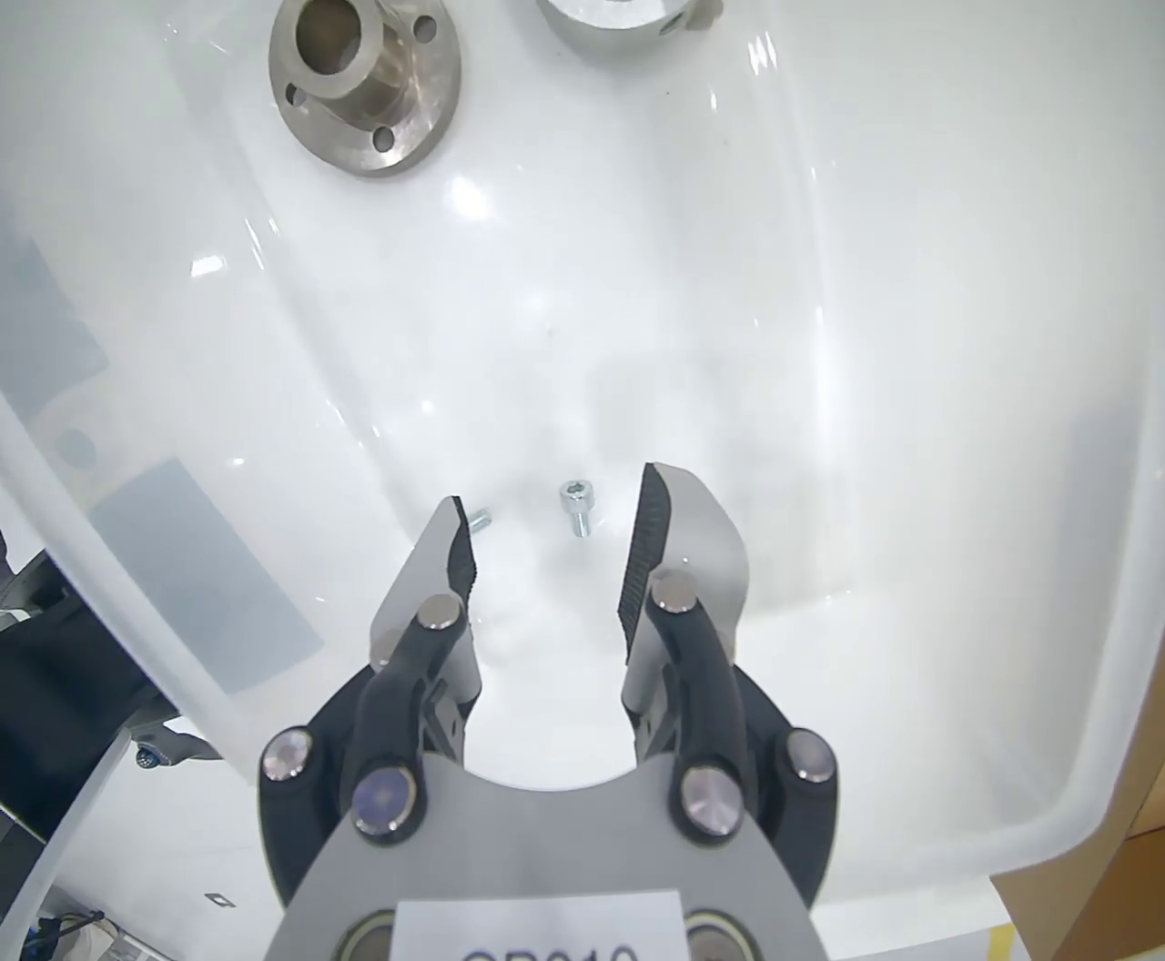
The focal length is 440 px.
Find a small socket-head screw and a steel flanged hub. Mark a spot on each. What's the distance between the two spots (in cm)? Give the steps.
Small socket-head screw: at (575, 507), depth ≈ 17.5 cm
Steel flanged hub: at (363, 84), depth ≈ 10.9 cm
Offset in the image plane ≈ 13.2 cm
Depth offset = 17.5 - 10.9 = 6.6 cm
Straight-line distance = sqrt(offset in the image plane^2 + depth offset^2) = sqrt(13.2^2 + 6.6^2) = 14.8 cm
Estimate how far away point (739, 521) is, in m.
0.174
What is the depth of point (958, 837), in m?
0.241
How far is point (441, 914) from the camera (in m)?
0.046
